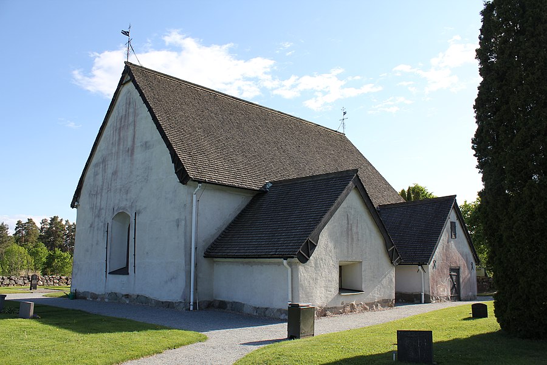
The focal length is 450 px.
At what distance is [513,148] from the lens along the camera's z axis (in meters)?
11.4

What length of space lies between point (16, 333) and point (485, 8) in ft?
50.6

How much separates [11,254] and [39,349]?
4099 centimetres

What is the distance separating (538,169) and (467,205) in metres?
37.9

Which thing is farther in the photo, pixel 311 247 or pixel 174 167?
pixel 174 167

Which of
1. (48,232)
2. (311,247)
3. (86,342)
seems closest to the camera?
(86,342)

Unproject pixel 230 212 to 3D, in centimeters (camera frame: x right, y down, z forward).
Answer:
(-189, 133, 2003)

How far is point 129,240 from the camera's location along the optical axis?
874 inches

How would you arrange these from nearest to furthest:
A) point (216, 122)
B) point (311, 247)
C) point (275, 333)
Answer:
1. point (275, 333)
2. point (311, 247)
3. point (216, 122)

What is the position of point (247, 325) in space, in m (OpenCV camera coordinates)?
(-0.83, 4.52, 14.32)

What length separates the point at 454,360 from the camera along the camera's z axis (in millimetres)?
8859

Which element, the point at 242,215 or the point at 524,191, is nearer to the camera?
the point at 524,191

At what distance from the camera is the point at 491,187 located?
11.9 metres

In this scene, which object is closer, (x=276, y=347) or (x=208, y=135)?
(x=276, y=347)

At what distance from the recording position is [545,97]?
11156 millimetres

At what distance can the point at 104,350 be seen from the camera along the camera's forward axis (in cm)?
986

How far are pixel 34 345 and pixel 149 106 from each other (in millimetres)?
13036

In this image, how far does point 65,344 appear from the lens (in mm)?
10430

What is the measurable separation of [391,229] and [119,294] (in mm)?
14666

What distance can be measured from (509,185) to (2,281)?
39.0 metres

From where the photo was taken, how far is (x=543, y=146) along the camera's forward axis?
1102 cm

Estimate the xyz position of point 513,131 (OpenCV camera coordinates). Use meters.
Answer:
(6.20, -1.31, 11.73)

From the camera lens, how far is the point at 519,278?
11.0 m
